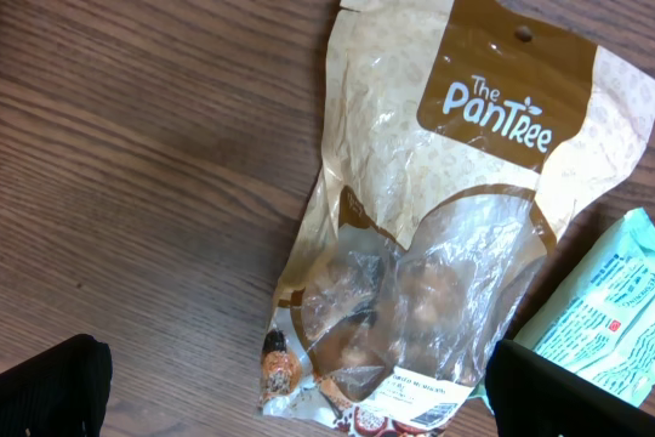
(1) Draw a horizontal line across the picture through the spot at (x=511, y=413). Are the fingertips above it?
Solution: Yep.
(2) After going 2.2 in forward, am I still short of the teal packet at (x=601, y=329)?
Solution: yep
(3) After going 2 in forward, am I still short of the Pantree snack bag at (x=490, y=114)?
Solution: yep
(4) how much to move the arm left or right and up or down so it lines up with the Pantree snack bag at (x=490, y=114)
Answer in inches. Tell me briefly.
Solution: Approximately 3.2 in to the right and 1.6 in up.
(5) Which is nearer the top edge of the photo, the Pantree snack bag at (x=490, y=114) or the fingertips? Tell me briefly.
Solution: The Pantree snack bag at (x=490, y=114) is closer to the top edge than the fingertips.
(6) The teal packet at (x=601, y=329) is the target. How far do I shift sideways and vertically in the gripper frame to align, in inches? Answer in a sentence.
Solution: The in-plane displacement from the gripper axis to the teal packet at (x=601, y=329) amounts to 5.9 in to the right and 2.2 in down.
